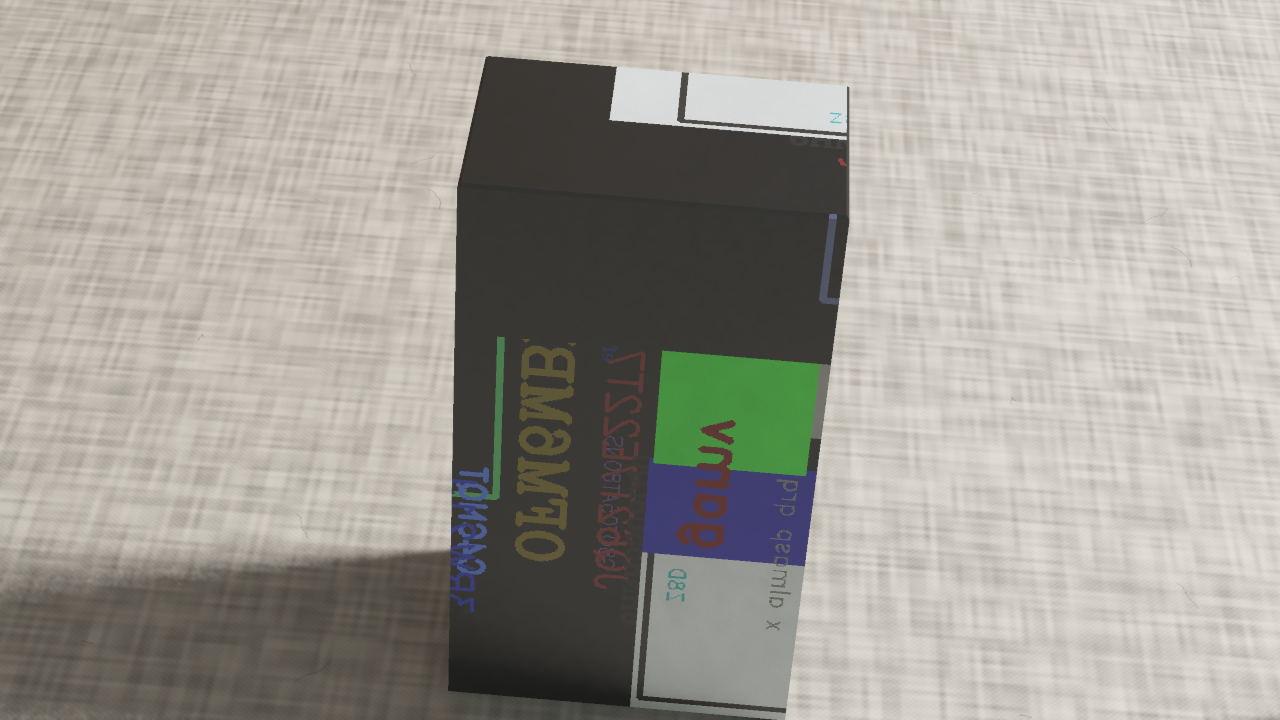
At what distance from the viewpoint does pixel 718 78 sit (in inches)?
25.22

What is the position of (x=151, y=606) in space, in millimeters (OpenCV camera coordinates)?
(-135, 68, 716)

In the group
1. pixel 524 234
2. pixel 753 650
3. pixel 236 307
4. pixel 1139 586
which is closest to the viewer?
pixel 524 234

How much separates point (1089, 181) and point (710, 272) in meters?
0.343

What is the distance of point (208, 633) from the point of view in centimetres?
70.9

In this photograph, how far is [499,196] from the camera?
0.598m

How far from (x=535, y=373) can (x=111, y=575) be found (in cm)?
16.6

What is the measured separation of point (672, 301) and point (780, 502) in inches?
2.63

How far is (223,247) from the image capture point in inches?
33.62

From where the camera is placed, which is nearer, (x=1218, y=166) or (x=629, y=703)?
(x=629, y=703)

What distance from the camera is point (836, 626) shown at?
0.726 meters

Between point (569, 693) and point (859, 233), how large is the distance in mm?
249

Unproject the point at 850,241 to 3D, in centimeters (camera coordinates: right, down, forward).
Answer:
(7.1, -4.0, 87.8)

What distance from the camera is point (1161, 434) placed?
804 mm

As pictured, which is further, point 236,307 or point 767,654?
point 236,307

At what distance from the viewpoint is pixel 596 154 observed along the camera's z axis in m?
0.610

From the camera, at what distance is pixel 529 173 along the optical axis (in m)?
0.602

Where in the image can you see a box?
[640,381]
